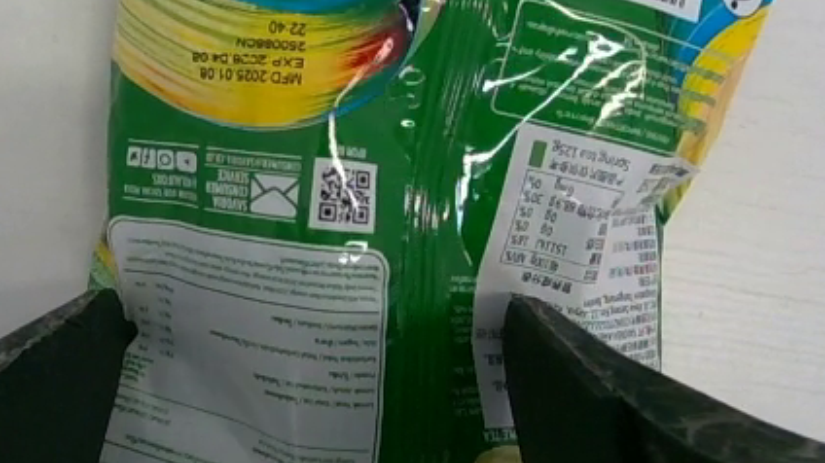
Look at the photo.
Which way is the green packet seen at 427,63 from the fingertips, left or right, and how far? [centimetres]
Right: 2.0 centimetres
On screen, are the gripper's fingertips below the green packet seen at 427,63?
Yes
